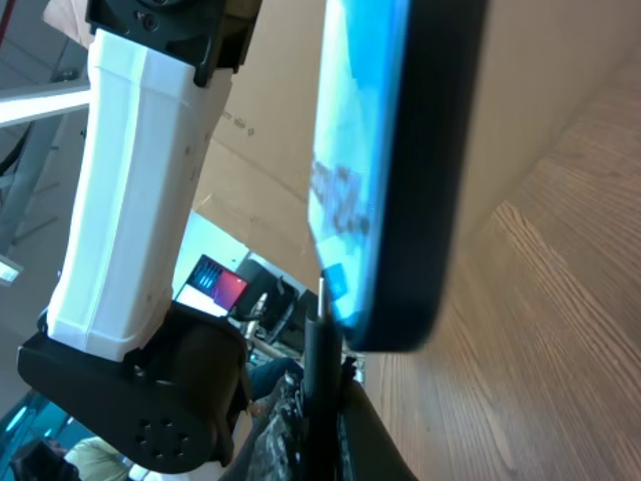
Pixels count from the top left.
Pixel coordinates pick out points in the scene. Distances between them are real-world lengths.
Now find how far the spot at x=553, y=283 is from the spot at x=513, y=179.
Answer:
297 millimetres
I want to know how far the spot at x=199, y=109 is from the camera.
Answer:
225 millimetres
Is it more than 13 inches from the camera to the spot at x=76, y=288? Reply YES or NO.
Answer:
NO
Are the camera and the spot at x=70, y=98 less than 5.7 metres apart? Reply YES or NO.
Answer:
YES
